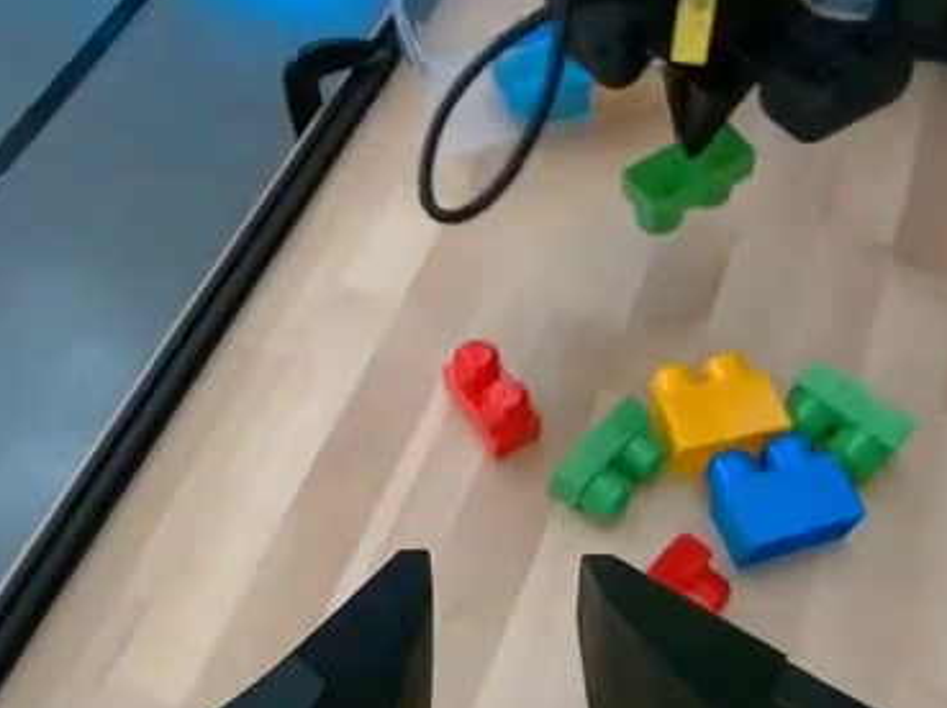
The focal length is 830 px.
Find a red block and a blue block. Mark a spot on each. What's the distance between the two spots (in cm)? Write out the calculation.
Red block: at (494, 401), depth ≈ 46.6 cm
Blue block: at (786, 504), depth ≈ 42.7 cm
Offset in the image plane ≈ 15.7 cm
Depth offset = 46.6 − 42.7 = 3.9 cm
Straight-line distance = √(offset in the image plane² + depth offset²) = √(15.7² + 3.9²) = 16.2 cm
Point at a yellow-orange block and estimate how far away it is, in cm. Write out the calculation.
Position in the image: (717, 411)
Edges: (658, 428), (772, 388)
Size in pixels = √((772 − 658)² + (428 − 388)²) = 121 px
Real size ≈ 6.8 cm
Distance from the camera = focal length × real size / size in pixels = 830 × 6.8 / 121 = 46.6 cm
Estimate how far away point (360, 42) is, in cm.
62.7
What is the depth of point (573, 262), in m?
0.55
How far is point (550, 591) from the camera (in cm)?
44.9
